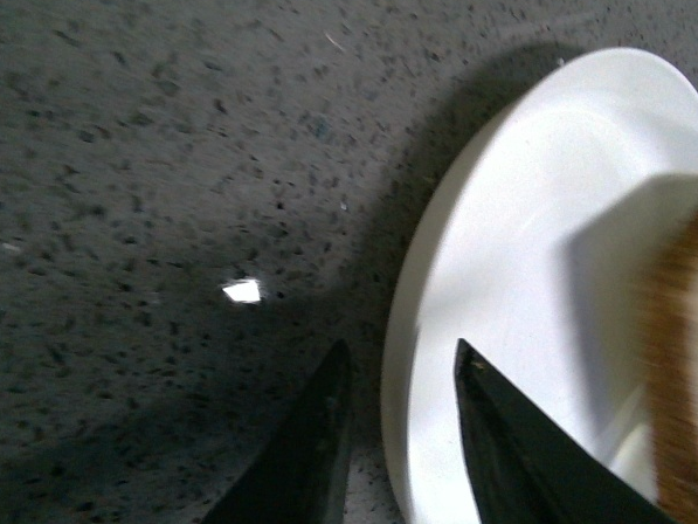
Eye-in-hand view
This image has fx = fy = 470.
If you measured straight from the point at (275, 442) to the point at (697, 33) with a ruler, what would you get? Around 0.239 m.
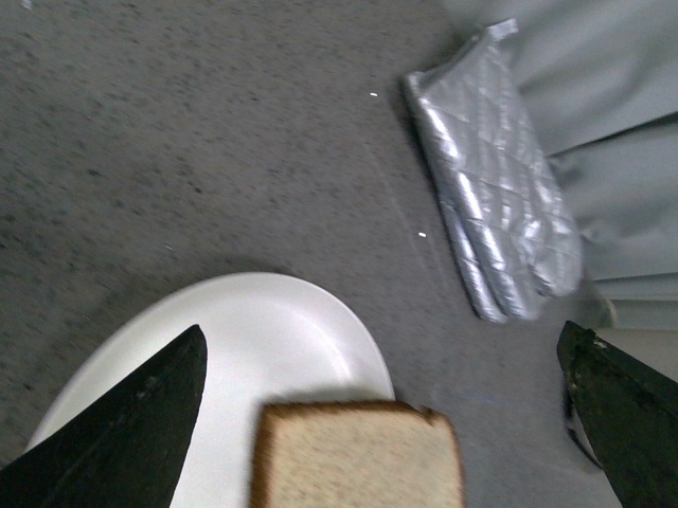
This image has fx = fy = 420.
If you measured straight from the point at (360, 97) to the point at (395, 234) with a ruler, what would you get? Around 0.096 m.
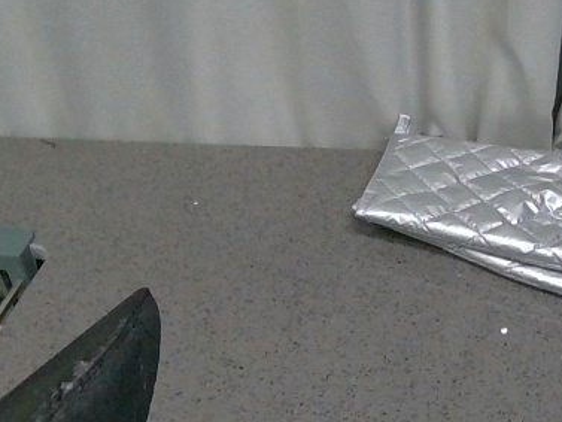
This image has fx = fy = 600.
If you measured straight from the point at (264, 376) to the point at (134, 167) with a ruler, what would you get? Around 0.306 m.
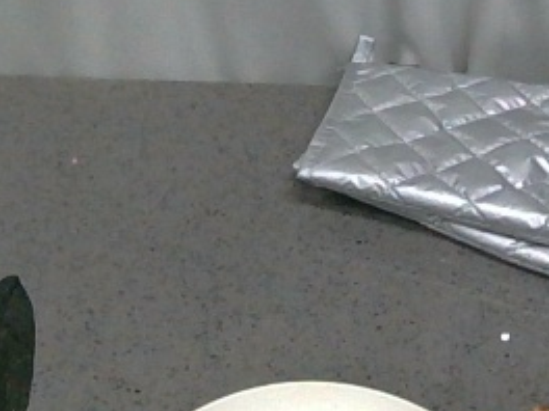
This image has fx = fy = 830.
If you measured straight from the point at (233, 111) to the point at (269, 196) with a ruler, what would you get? Around 0.106 m.
